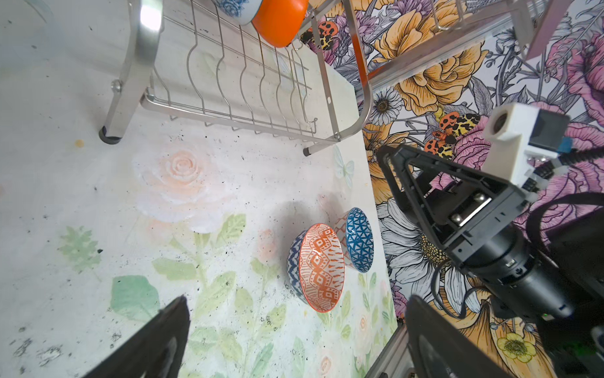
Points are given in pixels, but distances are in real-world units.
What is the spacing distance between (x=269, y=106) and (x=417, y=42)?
0.517 metres

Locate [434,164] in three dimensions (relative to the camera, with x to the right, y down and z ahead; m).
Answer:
(0.106, -0.019, 0.179)

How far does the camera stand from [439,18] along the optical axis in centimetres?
55.5

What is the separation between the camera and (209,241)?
26.2cm

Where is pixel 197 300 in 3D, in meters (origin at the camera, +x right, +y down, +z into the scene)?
(-0.113, 0.113, 0.240)

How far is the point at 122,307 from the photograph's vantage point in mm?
192

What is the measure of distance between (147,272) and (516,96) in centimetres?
81.7

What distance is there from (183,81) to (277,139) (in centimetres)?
16.3

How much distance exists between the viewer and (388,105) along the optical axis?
74.7 cm

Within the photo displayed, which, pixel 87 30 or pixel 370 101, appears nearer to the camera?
pixel 87 30

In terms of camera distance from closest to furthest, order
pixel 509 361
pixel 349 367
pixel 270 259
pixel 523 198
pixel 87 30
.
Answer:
pixel 523 198 → pixel 87 30 → pixel 270 259 → pixel 349 367 → pixel 509 361

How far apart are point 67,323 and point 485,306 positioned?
80.4 centimetres

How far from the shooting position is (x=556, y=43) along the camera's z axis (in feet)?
1.677

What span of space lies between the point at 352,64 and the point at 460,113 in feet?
1.093

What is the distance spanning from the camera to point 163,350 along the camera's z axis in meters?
0.076

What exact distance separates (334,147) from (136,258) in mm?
444

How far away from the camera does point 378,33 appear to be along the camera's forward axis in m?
0.572

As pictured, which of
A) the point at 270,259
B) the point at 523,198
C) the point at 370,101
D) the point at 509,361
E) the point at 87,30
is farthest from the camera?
the point at 509,361

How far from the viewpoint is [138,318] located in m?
0.199

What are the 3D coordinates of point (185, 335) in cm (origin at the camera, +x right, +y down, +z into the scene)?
(-4.8, 5.6, 9.2)

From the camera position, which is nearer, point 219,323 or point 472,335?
point 219,323

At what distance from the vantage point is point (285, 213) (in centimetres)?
37.0

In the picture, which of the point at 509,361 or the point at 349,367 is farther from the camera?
the point at 509,361
